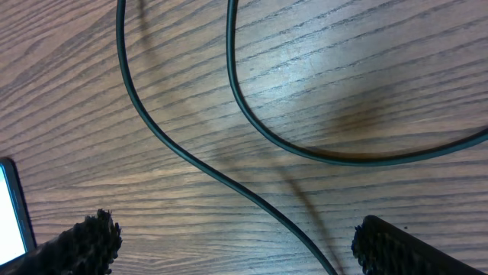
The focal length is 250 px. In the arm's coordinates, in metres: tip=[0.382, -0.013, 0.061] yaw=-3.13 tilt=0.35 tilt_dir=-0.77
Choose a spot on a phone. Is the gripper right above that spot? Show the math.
Phone: pixel (17, 241)
Going straight down, the gripper lands at: (268, 171)
Error right in the image ~ -0.235 m
Error up in the image ~ -0.088 m
Image right, in the arm's axes = (cos(yaw), sin(yaw)) = (cos(-3.13), sin(-3.13)) = (-1.000, -0.012)
Image up, in the arm's axes = (-sin(yaw), cos(yaw)) = (0.012, -1.000)
Move = error right * image right + error up * image up = -0.235 * (-1.000, -0.012) + (-0.088) * (0.012, -1.000) = (0.234, 0.091) m
New position = tip + move = (0.382, -0.013) + (0.234, 0.091) = (0.616, 0.078) m
Distance to move = sqrt(0.234**2 + 0.091**2) = 0.251 m
Lined up (within 0.02 m)? 0.251 >= 0.02, so no
